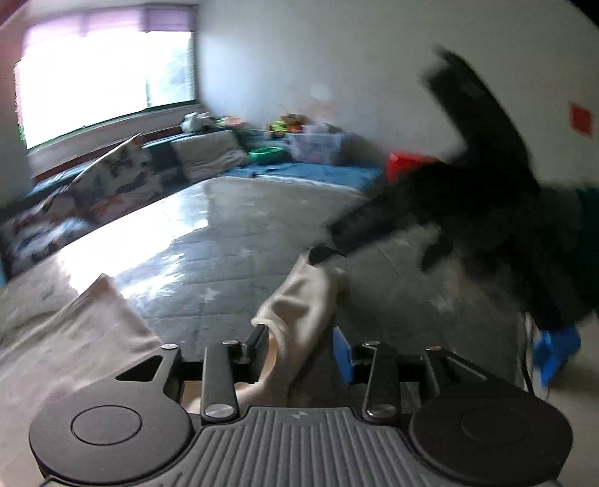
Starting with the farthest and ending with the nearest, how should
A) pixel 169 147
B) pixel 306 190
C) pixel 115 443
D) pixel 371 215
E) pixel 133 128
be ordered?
pixel 133 128, pixel 169 147, pixel 306 190, pixel 371 215, pixel 115 443

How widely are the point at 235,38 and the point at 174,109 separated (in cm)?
101.0

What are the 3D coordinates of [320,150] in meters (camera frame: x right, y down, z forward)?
(0.145, -0.858, 1.984)

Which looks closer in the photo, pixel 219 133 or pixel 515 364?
pixel 515 364

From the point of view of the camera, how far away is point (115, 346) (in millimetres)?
206

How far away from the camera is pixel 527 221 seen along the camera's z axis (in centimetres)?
12.0

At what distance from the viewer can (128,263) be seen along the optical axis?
1.102 ft

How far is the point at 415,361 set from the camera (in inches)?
3.43

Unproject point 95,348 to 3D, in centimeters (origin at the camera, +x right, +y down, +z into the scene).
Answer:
(-19.5, 8.1, 20.2)

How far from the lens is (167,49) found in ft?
7.072

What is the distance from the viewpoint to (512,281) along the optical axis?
13.5 cm

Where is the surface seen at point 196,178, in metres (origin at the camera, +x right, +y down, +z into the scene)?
(-0.803, -0.654, 1.970)

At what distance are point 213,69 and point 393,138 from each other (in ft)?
6.937

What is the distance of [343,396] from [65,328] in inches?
11.66

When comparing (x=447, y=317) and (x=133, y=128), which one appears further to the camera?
(x=133, y=128)

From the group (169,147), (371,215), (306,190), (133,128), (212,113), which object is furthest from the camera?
(212,113)

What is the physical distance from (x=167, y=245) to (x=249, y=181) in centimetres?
31.0

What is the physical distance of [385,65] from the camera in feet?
5.228

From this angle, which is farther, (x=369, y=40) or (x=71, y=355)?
(x=369, y=40)

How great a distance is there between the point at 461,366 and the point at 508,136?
124mm

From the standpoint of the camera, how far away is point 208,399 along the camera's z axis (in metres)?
0.065

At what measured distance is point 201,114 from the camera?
2238 millimetres

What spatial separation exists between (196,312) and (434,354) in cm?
22.1
